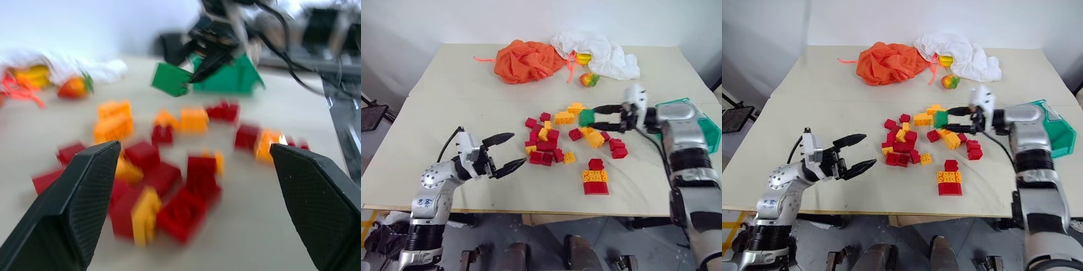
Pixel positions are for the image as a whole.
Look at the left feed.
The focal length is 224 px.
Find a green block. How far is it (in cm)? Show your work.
Position in the image: (171, 78)
Opposite edges: (155, 73), (188, 86)
Size in the image = sqrt((188 - 155)**2 + (86 - 73)**2) = 35 px
Real size ~ 5.6 cm
Depth = focal length * real size / size in the image = 224 * 5.6 / 35 = 35.8 cm
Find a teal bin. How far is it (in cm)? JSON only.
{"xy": [237, 76], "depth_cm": 54.3}
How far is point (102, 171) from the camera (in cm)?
8.0
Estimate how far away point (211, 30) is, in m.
0.313
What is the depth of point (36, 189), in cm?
21.4
